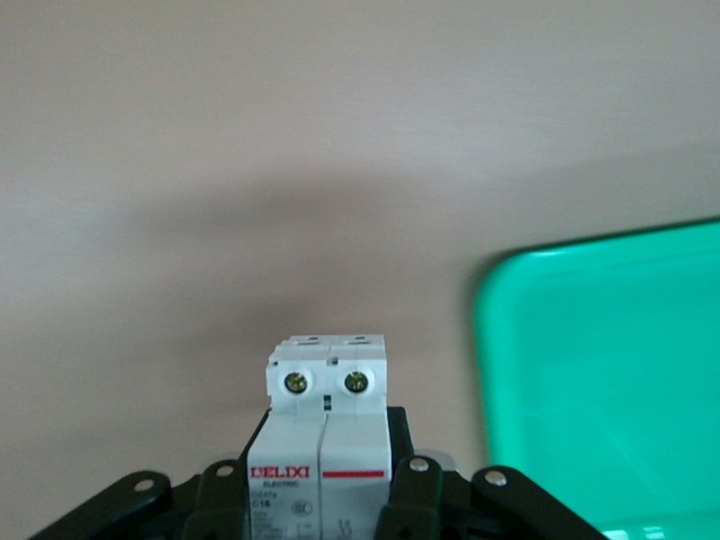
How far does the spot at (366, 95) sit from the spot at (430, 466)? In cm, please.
20.8
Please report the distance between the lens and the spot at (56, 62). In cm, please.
25.2
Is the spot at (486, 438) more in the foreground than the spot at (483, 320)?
nope
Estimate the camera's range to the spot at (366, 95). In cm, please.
25.3
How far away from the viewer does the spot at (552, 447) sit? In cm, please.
30.2
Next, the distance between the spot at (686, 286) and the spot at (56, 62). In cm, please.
40.7
